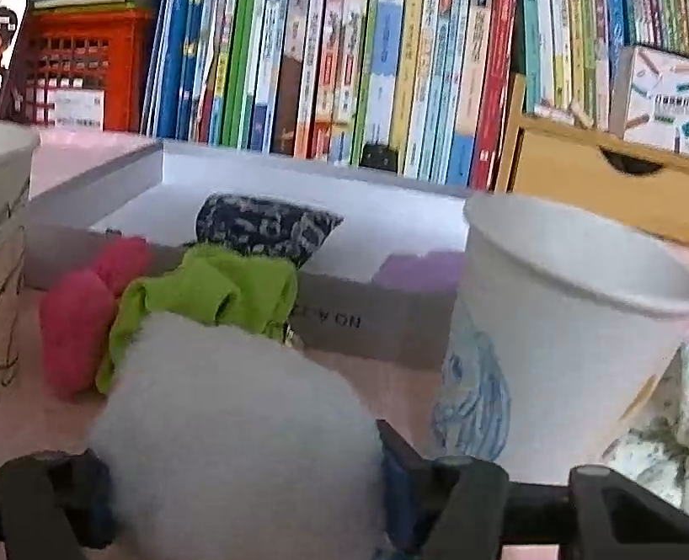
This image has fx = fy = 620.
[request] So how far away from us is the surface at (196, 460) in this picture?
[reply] 111 mm
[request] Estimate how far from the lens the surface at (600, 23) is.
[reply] 600 mm
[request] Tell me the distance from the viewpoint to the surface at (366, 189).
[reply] 470 mm
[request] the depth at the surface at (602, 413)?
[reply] 151 mm
